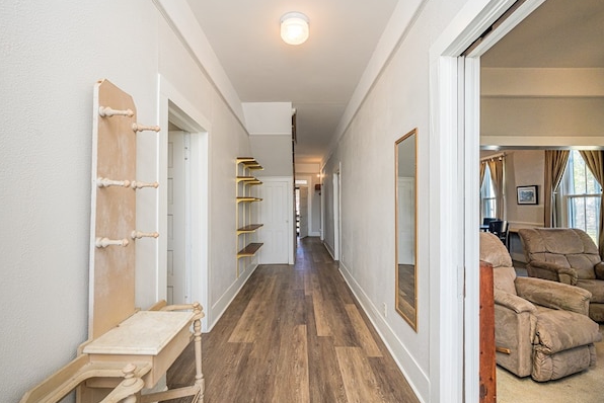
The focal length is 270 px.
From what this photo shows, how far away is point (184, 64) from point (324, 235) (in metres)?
7.76

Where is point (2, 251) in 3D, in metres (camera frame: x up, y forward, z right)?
(-0.15, 0.82, -0.92)

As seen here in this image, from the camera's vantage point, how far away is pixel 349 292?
13.7ft

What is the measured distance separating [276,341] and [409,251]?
5.00 ft

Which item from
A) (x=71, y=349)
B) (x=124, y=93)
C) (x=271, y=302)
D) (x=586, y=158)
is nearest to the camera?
(x=71, y=349)

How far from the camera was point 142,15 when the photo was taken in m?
1.62

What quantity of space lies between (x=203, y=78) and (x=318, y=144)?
16.7 ft

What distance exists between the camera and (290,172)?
602cm

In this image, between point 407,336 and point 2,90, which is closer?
point 2,90

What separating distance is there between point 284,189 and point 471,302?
483cm

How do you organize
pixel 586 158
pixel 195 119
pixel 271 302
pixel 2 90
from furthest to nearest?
pixel 586 158
pixel 271 302
pixel 195 119
pixel 2 90

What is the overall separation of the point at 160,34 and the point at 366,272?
308 centimetres

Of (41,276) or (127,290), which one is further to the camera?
(127,290)

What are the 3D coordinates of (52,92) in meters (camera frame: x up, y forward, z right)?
(0.41, 1.00, -0.93)

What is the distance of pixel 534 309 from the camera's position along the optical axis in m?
2.02

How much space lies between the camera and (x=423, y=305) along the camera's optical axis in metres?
1.86

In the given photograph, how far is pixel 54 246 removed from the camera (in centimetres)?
101

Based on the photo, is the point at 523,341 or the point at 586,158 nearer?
the point at 523,341

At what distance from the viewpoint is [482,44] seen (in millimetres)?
1382

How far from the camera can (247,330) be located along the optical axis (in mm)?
2858

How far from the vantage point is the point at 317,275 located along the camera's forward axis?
5181 millimetres

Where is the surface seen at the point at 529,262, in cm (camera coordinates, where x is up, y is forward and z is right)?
(-77, 351, 286)

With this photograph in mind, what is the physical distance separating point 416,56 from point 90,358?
8.19ft
